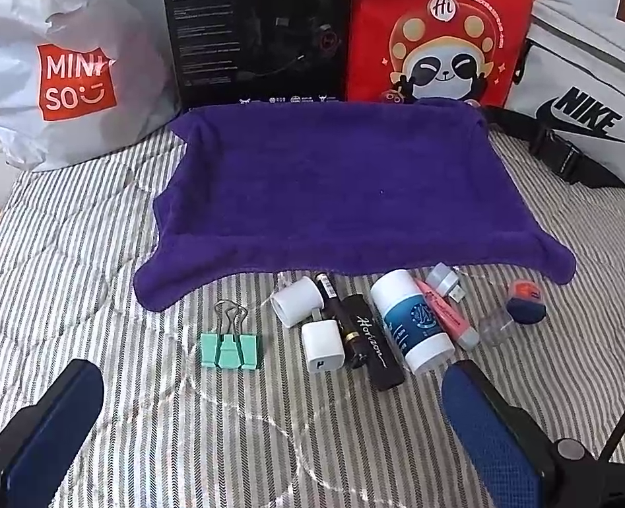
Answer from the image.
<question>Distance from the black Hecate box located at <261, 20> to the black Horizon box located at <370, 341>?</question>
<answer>roughly 35.2 cm</answer>
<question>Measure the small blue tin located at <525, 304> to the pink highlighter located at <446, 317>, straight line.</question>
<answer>roughly 7.6 cm</answer>
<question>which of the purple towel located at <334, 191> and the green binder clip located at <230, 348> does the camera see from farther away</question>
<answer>the purple towel</answer>
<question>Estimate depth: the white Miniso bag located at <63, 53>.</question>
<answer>roughly 31.0 cm</answer>
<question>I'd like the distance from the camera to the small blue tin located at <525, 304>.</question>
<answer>roughly 31.0 cm</answer>
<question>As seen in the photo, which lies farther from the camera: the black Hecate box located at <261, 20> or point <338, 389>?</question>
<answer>the black Hecate box located at <261, 20></answer>
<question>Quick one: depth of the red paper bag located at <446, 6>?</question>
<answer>roughly 39.0 cm</answer>
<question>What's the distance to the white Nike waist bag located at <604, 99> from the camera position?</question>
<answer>roughly 40.0 cm</answer>
